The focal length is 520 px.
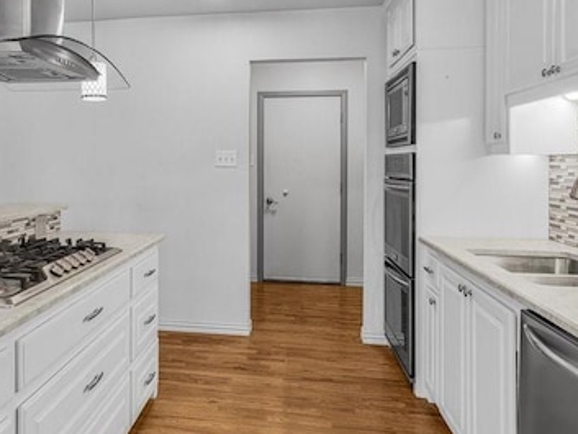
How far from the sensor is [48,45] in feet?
5.51

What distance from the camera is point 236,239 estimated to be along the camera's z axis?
398 centimetres

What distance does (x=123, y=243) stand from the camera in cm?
257

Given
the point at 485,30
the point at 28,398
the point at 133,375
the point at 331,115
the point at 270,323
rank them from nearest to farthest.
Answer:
the point at 28,398, the point at 133,375, the point at 485,30, the point at 270,323, the point at 331,115

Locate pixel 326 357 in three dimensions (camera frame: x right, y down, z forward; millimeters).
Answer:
(226, 931, 3656)

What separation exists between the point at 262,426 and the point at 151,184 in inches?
80.7

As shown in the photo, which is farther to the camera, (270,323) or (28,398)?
(270,323)

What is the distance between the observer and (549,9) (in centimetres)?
227

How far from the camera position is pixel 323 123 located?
5.42 metres

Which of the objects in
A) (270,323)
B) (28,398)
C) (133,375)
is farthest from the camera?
(270,323)

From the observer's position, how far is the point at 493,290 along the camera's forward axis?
2082mm

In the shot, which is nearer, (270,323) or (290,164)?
(270,323)

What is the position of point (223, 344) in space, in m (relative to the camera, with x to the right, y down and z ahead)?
(-0.49, 0.91, 3.80)

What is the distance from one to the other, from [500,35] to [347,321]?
8.27ft

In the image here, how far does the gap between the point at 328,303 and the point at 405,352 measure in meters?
1.70

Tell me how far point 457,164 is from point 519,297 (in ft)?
4.44

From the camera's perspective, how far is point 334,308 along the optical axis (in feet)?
15.7

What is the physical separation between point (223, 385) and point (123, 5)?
2.68m

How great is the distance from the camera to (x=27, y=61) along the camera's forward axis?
177 cm

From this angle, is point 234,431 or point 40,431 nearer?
point 40,431

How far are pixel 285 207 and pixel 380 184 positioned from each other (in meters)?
1.81

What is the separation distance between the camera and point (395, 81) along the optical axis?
11.1ft

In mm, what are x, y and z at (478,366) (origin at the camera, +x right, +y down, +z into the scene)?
(719, 571, 2241)
